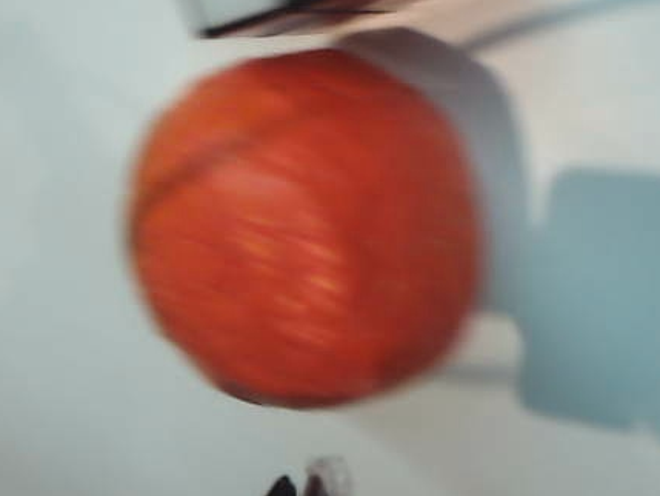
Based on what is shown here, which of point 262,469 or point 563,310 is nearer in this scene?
point 563,310

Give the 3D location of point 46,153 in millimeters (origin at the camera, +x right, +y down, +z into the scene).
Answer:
(-85, -29, 216)

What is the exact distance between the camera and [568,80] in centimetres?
15.6

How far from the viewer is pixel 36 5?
7.92 inches

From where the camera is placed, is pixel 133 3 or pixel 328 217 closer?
pixel 328 217

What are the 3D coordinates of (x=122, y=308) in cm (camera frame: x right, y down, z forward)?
(-6.5, 1.9, 22.4)

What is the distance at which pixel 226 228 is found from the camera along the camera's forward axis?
12.1 centimetres

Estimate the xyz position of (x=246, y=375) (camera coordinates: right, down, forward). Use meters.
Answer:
(-0.015, 0.023, 0.130)

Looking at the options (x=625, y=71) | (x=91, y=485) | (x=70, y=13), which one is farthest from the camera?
(x=91, y=485)

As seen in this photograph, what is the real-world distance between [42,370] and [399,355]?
0.540ft

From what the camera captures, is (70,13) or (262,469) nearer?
(70,13)

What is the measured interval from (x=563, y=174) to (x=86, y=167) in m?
0.137

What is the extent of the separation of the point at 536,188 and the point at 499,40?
0.036 m

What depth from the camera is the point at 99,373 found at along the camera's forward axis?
237 mm

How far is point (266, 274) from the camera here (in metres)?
0.120

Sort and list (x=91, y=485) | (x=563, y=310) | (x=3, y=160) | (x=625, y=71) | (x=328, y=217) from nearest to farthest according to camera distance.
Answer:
(x=328, y=217) < (x=625, y=71) < (x=563, y=310) < (x=3, y=160) < (x=91, y=485)

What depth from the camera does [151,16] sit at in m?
0.189

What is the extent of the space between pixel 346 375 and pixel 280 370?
1.2 centimetres

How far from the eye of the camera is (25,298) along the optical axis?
23.8 cm

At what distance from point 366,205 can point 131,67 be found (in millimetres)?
109

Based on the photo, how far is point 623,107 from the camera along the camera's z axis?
15.3cm

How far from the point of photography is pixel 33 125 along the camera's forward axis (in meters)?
0.215
